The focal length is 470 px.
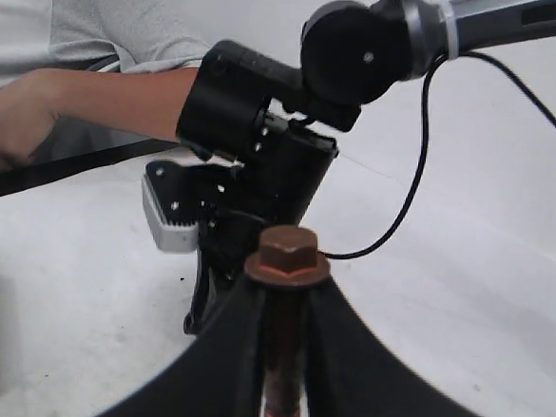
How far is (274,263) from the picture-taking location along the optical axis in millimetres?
107

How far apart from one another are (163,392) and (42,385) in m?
0.343

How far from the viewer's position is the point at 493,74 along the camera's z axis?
0.638 m

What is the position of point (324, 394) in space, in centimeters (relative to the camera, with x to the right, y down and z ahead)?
(0.8, 3.2, 8.4)

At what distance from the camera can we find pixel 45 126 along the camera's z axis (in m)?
0.531

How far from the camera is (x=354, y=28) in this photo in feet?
0.876

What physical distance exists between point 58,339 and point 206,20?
671 millimetres

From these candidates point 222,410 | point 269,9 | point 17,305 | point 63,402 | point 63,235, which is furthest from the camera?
point 269,9

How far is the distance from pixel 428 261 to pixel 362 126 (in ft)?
0.911

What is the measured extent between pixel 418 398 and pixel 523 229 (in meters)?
0.719

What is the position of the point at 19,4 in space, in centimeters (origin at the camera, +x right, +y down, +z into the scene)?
(-36.9, -29.2, 66.3)

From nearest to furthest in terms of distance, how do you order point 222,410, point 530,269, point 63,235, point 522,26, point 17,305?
1. point 222,410
2. point 522,26
3. point 17,305
4. point 63,235
5. point 530,269

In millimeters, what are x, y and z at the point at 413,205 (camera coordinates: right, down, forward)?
(214, -5, 742)

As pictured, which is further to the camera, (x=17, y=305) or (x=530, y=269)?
(x=530, y=269)

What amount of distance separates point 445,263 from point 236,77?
44.2 centimetres

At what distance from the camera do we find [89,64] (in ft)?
2.267

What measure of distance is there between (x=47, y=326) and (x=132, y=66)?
0.399 m

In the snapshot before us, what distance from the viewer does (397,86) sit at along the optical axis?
28.70 inches

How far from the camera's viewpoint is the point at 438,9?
27.9cm

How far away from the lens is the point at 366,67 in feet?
0.903

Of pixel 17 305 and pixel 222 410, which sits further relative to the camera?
pixel 17 305

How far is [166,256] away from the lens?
509 mm

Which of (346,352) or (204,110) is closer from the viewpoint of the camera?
(346,352)
